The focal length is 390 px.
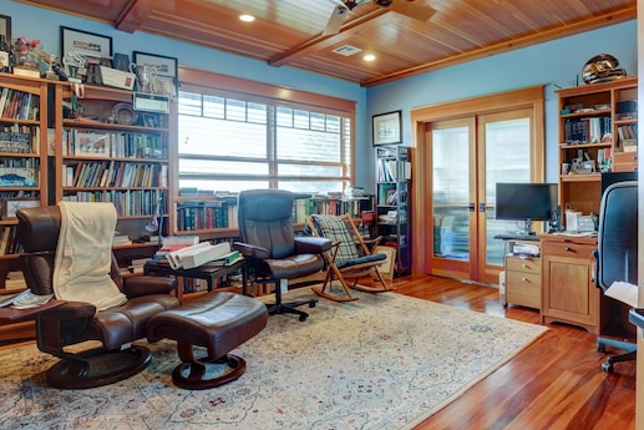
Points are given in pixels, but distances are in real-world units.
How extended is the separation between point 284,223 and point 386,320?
4.49ft

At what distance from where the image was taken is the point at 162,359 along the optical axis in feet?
8.78

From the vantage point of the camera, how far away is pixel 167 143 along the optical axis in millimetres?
3825

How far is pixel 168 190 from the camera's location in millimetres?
3823

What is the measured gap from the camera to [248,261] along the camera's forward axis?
346cm

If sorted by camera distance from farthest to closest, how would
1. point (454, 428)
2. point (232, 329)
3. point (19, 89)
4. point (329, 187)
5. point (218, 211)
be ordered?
1. point (329, 187)
2. point (218, 211)
3. point (19, 89)
4. point (232, 329)
5. point (454, 428)

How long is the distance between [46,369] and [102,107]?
7.28 feet

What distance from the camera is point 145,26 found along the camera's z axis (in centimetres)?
376

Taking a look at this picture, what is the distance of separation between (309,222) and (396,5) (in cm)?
228

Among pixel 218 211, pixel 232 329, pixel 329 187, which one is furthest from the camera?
pixel 329 187

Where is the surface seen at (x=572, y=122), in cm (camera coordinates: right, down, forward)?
(237, -87, 354)

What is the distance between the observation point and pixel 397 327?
10.3ft

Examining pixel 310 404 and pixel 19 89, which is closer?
pixel 310 404

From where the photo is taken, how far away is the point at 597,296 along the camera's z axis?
9.42 feet

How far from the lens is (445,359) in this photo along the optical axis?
2.53 metres

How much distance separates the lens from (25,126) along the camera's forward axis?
3239mm

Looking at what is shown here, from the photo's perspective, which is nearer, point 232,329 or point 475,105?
point 232,329

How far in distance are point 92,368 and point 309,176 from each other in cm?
322

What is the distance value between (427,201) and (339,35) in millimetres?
2459

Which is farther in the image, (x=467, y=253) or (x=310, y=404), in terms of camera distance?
(x=467, y=253)

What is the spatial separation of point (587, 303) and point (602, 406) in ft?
3.97

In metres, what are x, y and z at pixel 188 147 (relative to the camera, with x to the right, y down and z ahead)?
(-1.39, -0.71, 4.22)

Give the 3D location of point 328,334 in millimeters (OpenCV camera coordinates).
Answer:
(55, 894, 3023)
